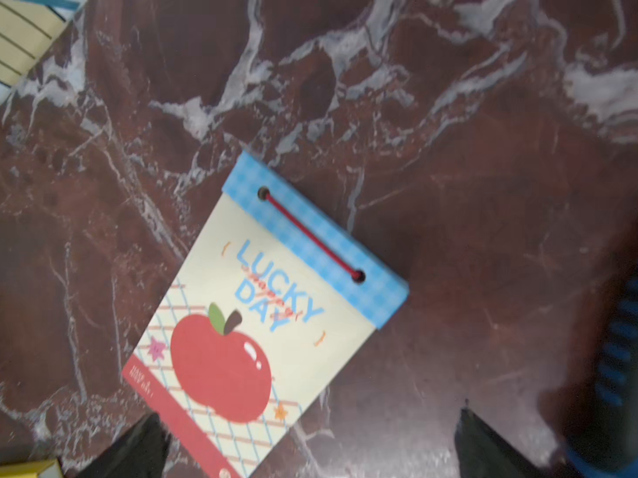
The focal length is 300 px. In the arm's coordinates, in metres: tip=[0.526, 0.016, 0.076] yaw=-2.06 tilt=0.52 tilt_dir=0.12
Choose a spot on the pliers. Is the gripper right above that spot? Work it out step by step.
Pliers: at (631, 364)
Going straight down, the gripper lands at: (336, 375)
Error right in the image ~ 0.102 m
Error up in the image ~ 0.017 m
Image right, in the arm's axes = (cos(yaw), sin(yaw)) = (cos(-2.06), sin(-2.06)) = (-0.470, -0.883)
Image up, in the arm's axes = (-sin(yaw), cos(yaw)) = (0.883, -0.470)
Move = error right * image right + error up * image up = 0.102 * (-0.470, -0.883) + 0.017 * (0.883, -0.470) = (-0.033, -0.098) m
Target = tip + move = (0.526, 0.016) + (-0.033, -0.098) = (0.493, -0.082) m
Length of the move = sqrt((-0.033)**2 + (-0.098)**2) = 0.103 m
Lined up (within 0.02 m)? 0.103 >= 0.02, so no
